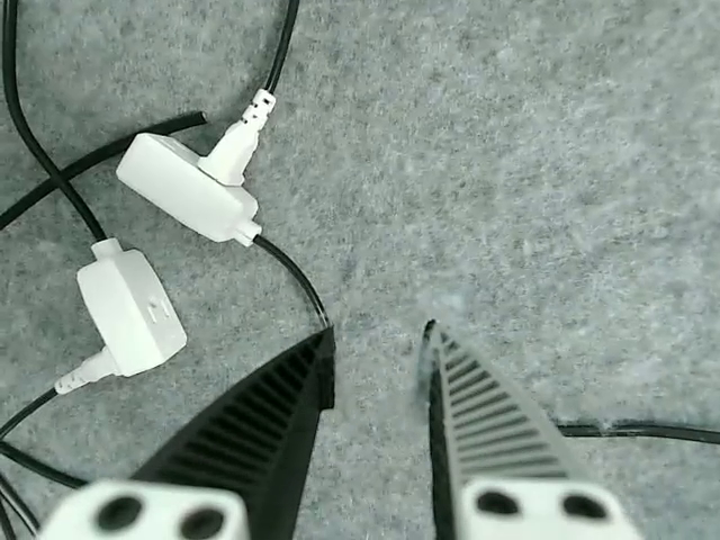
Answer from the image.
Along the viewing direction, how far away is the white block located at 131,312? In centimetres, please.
Roughly 20 cm.
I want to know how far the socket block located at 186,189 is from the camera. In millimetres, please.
It's about 188 mm away.
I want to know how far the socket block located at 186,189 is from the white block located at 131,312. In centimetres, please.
That's roughly 6 cm.
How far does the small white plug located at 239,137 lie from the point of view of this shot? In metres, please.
About 0.19 m.
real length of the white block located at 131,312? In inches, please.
2 in or so.
